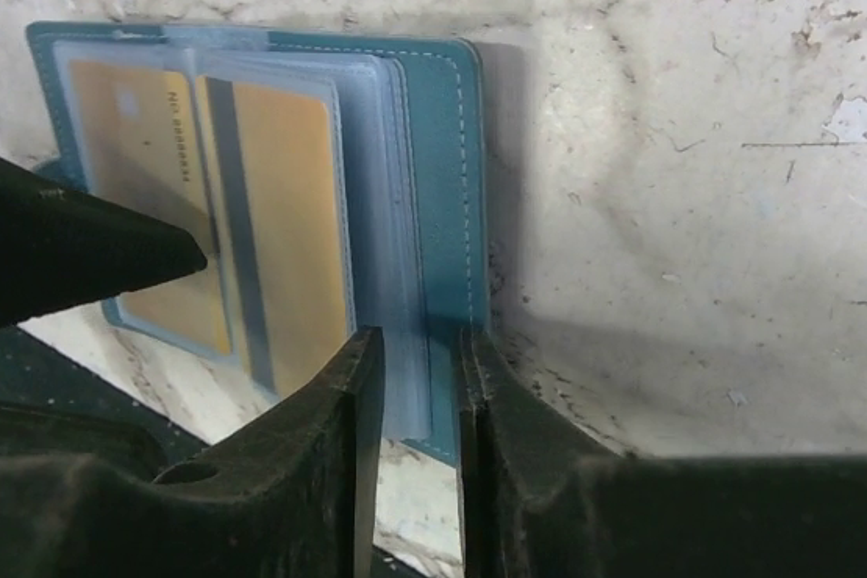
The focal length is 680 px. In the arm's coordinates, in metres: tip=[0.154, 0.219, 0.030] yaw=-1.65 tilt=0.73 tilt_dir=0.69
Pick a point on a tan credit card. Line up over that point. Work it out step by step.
Tan credit card: pixel (135, 100)
Spot straight below the gripper: (434, 329)
Error right in the picture ≈ -0.095 m
Error up in the picture ≈ 0.045 m
Picture right, in the arm's axes = (cos(yaw), sin(yaw)) = (cos(-1.65), sin(-1.65)) = (-0.079, -0.997)
Picture up, in the arm's axes = (-sin(yaw), cos(yaw)) = (0.997, -0.079)
Move = error right × picture right + error up × picture up = -0.095 × (-0.079, -0.997) + 0.045 × (0.997, -0.079) = (0.052, 0.091) m
New position = tip + move = (0.154, 0.219) + (0.052, 0.091) = (0.206, 0.310) m
Distance to move = √(0.052² + 0.091²) = 0.105 m
Lined up before the move (within 0.02 m)? 0.105 ≥ 0.02, so no
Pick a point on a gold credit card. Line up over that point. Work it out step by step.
Gold credit card: pixel (272, 132)
Spot straight below the gripper: (434, 329)
Error right in the picture ≈ -0.039 m
Error up in the picture ≈ 0.042 m
Picture right, in the arm's axes = (cos(yaw), sin(yaw)) = (cos(-1.65), sin(-1.65)) = (-0.079, -0.997)
Picture up, in the arm's axes = (-sin(yaw), cos(yaw)) = (0.997, -0.079)
Move = error right × picture right + error up × picture up = -0.039 × (-0.079, -0.997) + 0.042 × (0.997, -0.079) = (0.045, 0.036) m
New position = tip + move = (0.154, 0.219) + (0.045, 0.036) = (0.199, 0.255) m
Distance to move = √(0.045² + 0.036²) = 0.058 m
Lined up before the move (within 0.02 m)? 0.058 ≥ 0.02, so no
